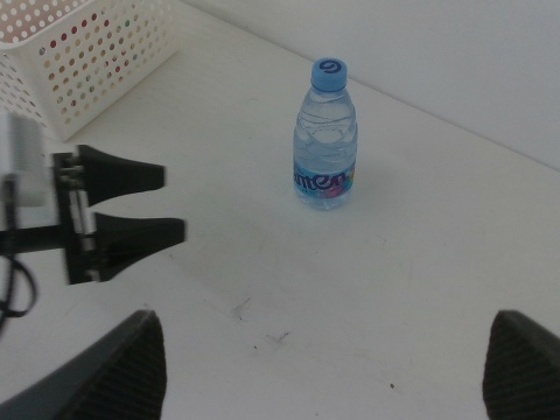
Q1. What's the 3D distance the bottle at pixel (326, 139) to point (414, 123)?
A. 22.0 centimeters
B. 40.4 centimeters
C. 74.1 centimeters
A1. A

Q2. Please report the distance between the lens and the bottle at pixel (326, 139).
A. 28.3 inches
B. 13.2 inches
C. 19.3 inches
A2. C

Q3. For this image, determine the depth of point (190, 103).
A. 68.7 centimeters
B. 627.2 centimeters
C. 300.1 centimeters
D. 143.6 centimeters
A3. A

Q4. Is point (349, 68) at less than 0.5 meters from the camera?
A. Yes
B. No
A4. B

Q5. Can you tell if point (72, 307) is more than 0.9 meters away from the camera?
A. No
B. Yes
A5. A

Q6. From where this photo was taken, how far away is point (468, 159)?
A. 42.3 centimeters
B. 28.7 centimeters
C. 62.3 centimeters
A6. C

